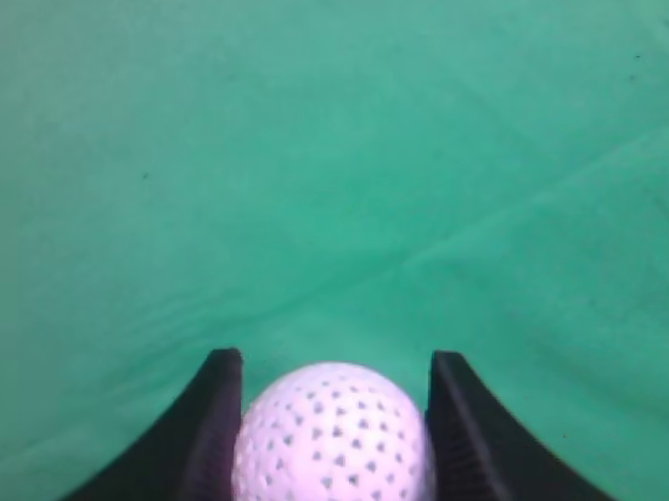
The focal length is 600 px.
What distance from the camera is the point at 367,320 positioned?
0.651ft

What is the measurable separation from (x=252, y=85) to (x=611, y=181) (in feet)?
0.38

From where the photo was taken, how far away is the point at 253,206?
19.6cm

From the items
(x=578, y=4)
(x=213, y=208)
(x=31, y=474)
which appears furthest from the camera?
(x=31, y=474)

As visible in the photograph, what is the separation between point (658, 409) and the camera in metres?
0.19

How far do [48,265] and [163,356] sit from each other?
51mm

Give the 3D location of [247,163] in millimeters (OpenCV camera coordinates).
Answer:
(-28, -28, 194)

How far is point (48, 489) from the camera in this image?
0.732 feet

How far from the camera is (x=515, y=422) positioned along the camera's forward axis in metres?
0.09

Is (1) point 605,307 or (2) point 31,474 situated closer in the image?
(1) point 605,307

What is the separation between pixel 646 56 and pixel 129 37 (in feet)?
0.52

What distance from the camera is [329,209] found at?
0.19m

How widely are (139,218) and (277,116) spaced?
0.192 ft

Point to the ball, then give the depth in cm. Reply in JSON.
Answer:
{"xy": [332, 460], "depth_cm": 9.9}

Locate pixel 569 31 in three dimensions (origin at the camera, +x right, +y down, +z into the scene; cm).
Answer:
(6.9, -6.4, 17.7)

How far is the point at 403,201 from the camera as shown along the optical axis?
0.625 ft

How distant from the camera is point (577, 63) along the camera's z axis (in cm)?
17.8

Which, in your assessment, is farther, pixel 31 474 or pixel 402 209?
pixel 31 474
